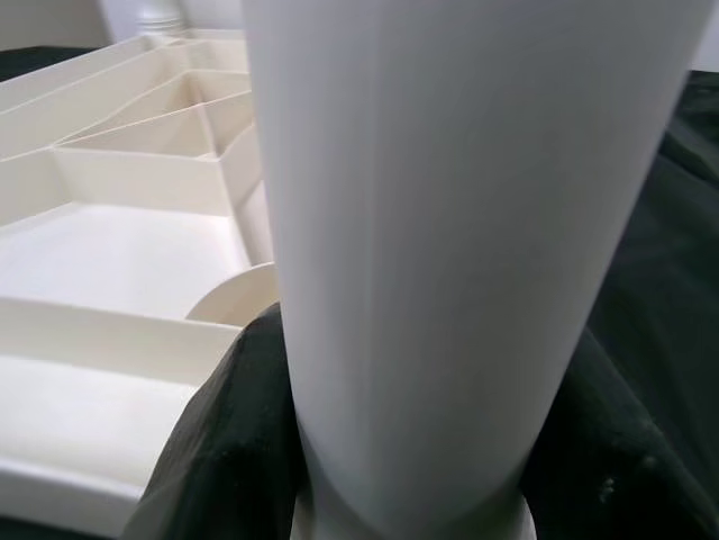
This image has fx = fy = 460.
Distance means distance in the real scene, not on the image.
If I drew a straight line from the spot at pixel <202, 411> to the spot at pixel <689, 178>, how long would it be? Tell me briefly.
~339 millimetres

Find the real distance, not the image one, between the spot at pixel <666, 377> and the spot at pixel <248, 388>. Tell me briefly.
Around 161 millimetres, point to point.

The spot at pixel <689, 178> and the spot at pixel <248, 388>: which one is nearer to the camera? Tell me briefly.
The spot at pixel <248, 388> is nearer the lens.

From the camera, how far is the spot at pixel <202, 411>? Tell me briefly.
That's 60 millimetres.

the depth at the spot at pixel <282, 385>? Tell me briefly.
Maybe 60 millimetres.

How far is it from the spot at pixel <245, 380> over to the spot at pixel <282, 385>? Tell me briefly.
Close to 5 millimetres.

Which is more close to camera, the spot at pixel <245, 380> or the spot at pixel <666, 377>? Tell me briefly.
Pretty sure it's the spot at pixel <245, 380>.

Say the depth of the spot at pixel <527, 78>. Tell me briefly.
It's roughly 44 millimetres from the lens.

